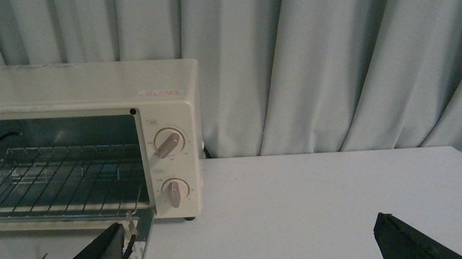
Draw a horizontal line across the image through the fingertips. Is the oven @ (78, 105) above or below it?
Above
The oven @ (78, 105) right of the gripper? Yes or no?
No
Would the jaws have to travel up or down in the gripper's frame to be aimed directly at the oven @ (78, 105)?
Down
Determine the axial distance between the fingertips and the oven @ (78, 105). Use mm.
Approx. 266 millimetres
